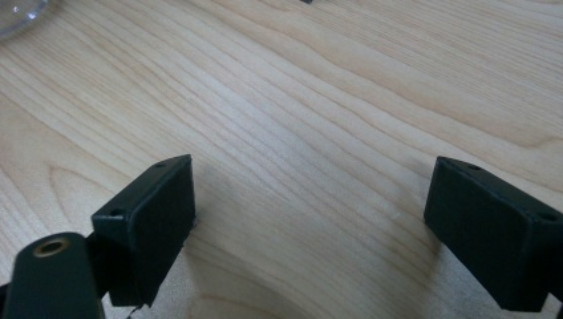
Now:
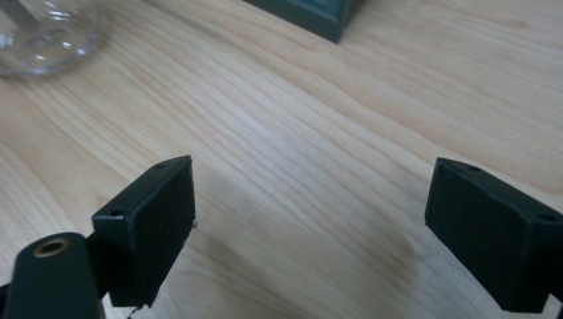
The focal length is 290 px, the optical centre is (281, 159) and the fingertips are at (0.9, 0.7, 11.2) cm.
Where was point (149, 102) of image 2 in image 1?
[107, 68]
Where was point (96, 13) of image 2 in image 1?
out of view
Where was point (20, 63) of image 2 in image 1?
out of view
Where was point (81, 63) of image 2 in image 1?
[32, 28]
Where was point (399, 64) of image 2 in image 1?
[373, 22]
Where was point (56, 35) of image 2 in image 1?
out of view
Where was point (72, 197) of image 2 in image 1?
[21, 167]
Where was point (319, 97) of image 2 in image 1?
[288, 58]
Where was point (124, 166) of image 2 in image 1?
[78, 134]
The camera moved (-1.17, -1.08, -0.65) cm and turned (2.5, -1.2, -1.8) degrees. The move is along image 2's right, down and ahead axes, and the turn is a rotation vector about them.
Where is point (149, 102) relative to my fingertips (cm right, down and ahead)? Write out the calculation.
Same point in image 1: (107, 68)
Lens distortion: small
Without the rotation = (107, 68) rotated by (-2.5, 1.2, 1.8) degrees = (120, 78)
Shift in x = 120 - 149 = -29 px
Pixels from centre = 120 - 281 = -161 px
Depth = (focal length * move right - pixels from centre * move ahead) / shift = (290 * (-1.17) - (-161) * (-0.65)) / (-29) = (-339.3 - 104.65) / (-29) = -443.95 / (-29) = 15.3 cm
Right of the camera = (x - centre x) * depth / focal length = (149 - 281) * 15.3 / 290 = -7.0 cm
Down from the camera = (y - centre y) * depth / focal length = (102 - 159) * 15.3 / 290 = -3.0 cm
From the fingertips = (right, down, depth) - fingertips = (-7.0, -3.0, 15.3) - (0.9, 0.7, 11.2) = (-7.9, -3.7, 4.1) cm
If I closed now, would that point be between the fingertips? no
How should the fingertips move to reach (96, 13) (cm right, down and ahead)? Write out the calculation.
Same point in image 1: out of view, so can't triangulate
Estimated depth ≈ 16.9 cm
Right of the camera ≈ -10.9 cm
Down from the camera ≈ -8.6 cm
From the fingertips = (right, down, depth) - fingertips = (-10.9, -8.6, 16.9) - (0.9, 0.7, 11.2) = (-11.8, -9.3, 5.7) cm
If I closed now, would that point be between the fingertips? no
